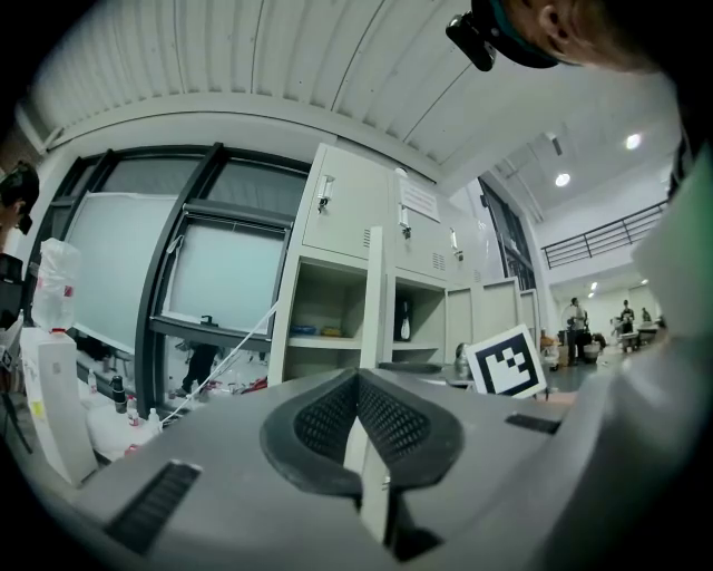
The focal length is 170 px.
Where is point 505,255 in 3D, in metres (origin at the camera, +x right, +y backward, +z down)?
(2.813, -2.546, -0.575)

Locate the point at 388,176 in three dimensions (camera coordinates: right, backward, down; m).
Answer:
(0.132, -0.612, -0.448)

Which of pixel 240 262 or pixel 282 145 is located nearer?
pixel 240 262

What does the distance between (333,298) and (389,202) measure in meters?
0.49

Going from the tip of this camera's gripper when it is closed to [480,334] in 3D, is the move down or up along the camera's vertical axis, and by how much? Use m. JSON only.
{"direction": "down", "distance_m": 0.103}

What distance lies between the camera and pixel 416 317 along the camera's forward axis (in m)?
0.75

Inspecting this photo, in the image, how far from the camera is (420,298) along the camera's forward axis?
0.74 meters

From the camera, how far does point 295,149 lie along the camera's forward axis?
1.21m

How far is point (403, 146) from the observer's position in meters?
1.33

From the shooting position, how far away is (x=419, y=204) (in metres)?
0.65

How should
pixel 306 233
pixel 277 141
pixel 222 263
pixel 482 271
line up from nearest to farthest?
pixel 306 233 → pixel 482 271 → pixel 222 263 → pixel 277 141

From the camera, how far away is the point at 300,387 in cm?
7.9

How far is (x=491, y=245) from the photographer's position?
1004 mm

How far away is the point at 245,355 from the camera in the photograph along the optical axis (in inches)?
41.04

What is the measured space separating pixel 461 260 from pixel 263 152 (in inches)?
70.75

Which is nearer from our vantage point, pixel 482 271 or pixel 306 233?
pixel 306 233

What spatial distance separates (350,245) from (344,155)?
394mm

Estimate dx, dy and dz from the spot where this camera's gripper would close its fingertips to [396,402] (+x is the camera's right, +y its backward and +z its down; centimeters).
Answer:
(1.1, 3.9, 0.2)

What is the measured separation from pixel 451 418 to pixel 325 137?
5.547ft

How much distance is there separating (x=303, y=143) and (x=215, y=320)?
1.54 m

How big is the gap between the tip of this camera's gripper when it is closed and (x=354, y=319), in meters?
0.59

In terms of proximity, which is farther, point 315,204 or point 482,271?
point 482,271

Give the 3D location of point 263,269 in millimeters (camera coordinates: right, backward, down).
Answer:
(-637, -1077, -118)

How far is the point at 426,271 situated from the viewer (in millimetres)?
577

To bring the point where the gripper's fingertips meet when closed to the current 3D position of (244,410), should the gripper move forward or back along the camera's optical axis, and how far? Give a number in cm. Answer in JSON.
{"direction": "back", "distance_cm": 5.7}

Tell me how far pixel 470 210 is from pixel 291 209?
6.829ft

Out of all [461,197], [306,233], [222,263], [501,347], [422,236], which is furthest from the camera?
[461,197]
